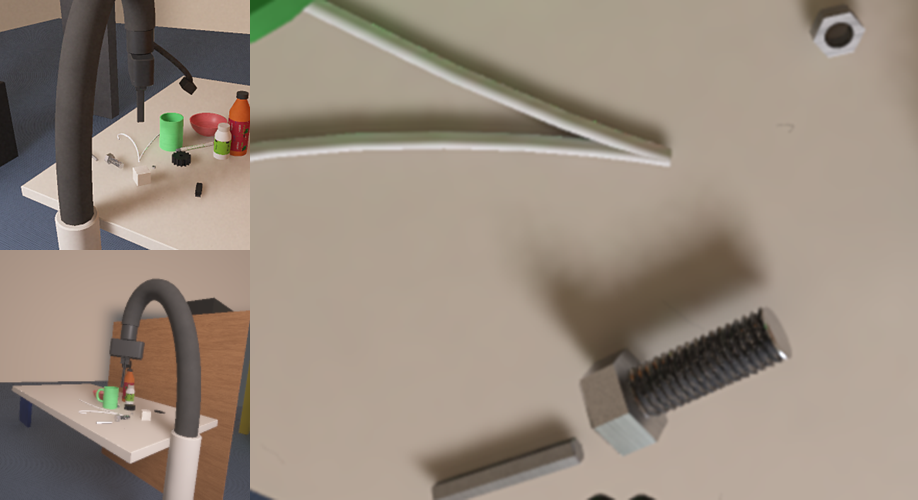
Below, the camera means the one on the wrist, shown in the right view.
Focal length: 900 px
* **estimated depth of the bolt near (676,378):** 24.7 cm
* **camera range gap point (607,259) over the nut near (842,41):** 4.4 cm
* **point (578,467) z distance from camera:** 30.0 cm
